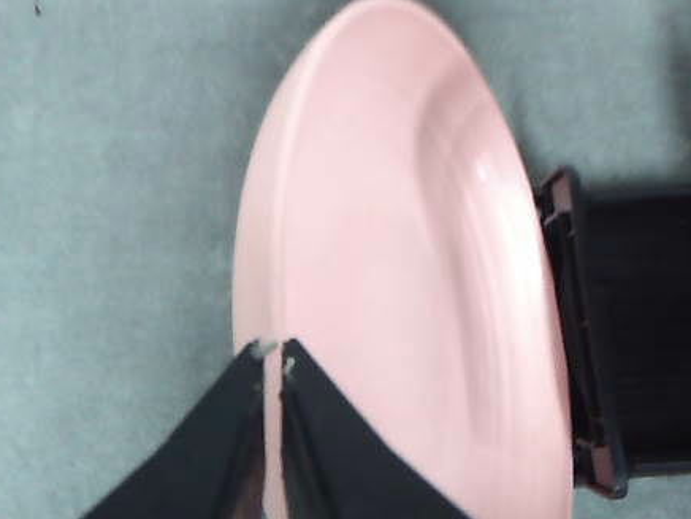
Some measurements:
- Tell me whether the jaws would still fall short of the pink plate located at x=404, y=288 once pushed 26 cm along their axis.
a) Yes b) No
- b) No
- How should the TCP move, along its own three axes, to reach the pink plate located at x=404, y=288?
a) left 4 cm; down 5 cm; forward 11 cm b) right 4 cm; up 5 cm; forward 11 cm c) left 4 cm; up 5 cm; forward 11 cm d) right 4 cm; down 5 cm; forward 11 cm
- d) right 4 cm; down 5 cm; forward 11 cm
